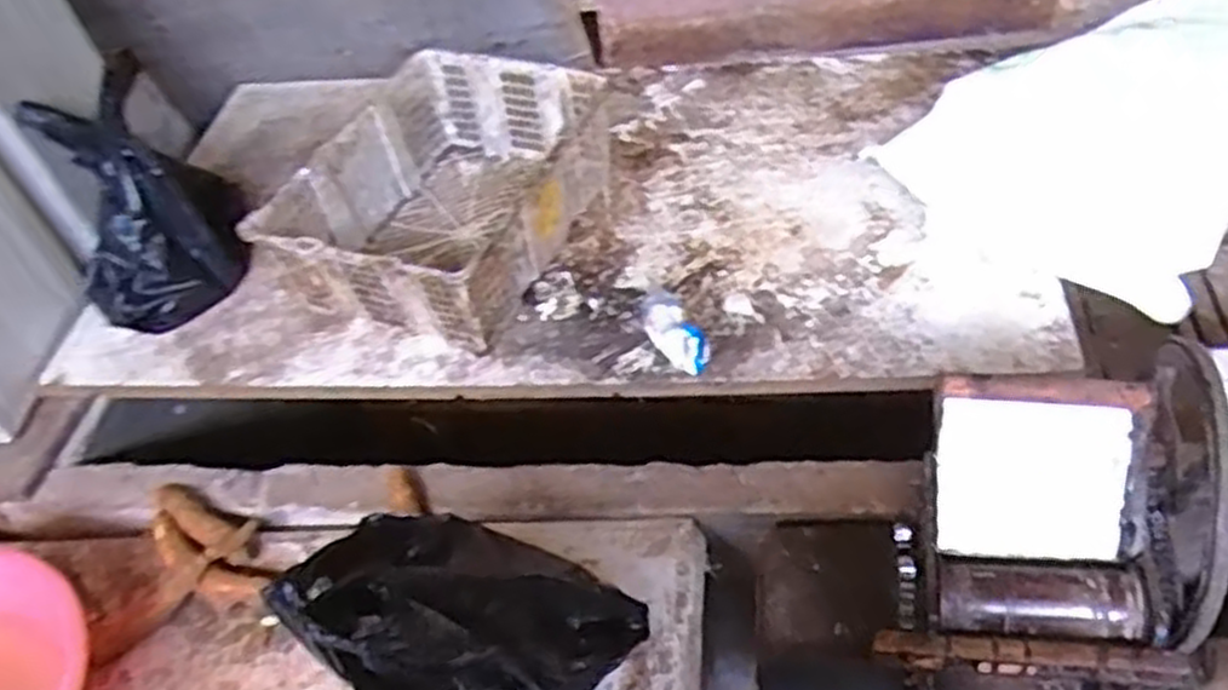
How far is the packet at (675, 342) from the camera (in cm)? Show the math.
Edge pixels: (646, 302), (705, 370)
Real size ≈ 11.6 cm
Size in the image = sqrt((705 - 646)^2 + (370 - 302)^2) = 90 px
Focal length ≈ 950 px
Distance from the camera = focal length * real size / size in the image = 950 * 11.6 / 90 = 122.4 cm
